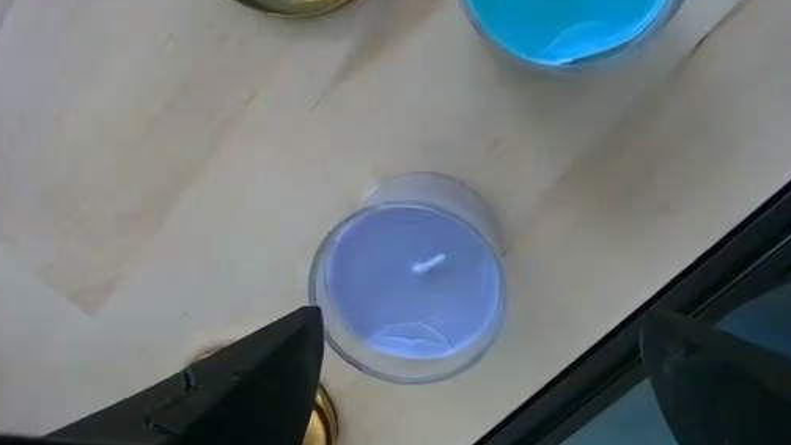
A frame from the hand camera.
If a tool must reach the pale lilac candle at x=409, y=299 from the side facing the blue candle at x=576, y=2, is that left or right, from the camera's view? right
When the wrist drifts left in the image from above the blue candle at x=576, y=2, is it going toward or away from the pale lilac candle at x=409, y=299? toward
